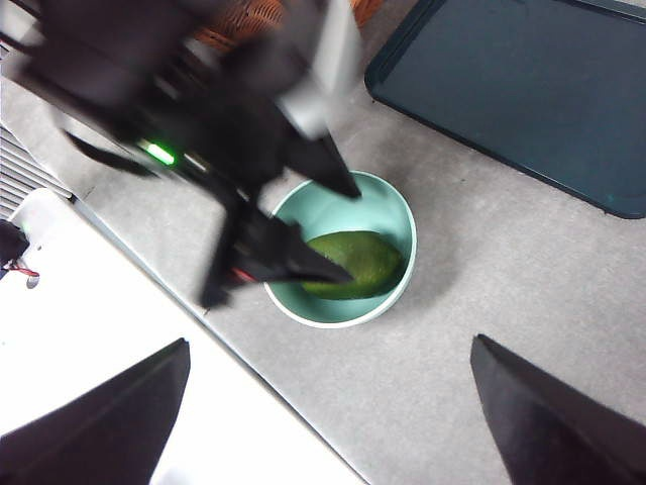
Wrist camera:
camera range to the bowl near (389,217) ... 361 mm
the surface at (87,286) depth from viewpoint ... 475 mm
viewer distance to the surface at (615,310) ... 307 mm
